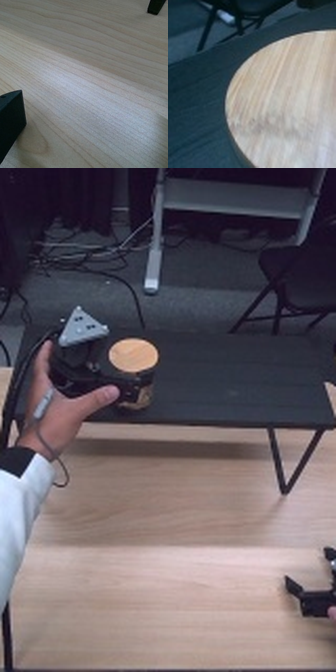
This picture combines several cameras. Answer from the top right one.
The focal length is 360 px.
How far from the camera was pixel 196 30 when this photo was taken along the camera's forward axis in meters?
1.879

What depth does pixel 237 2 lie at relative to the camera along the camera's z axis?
1.188m

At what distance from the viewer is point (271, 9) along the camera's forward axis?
1.206m

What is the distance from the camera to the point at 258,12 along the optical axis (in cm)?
117.3
